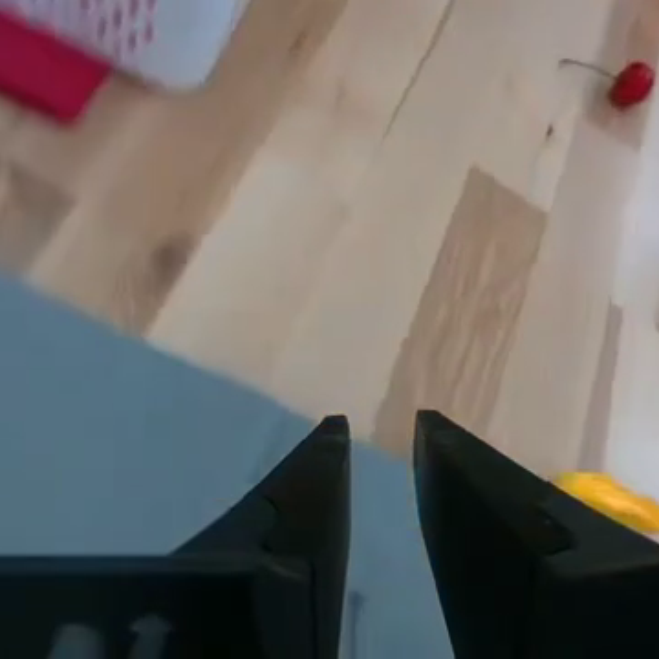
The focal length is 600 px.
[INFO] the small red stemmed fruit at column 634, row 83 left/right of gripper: Right.
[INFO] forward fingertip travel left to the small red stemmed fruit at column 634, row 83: 268 mm.
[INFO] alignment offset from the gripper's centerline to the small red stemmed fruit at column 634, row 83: 165 mm to the right; 76 mm up.
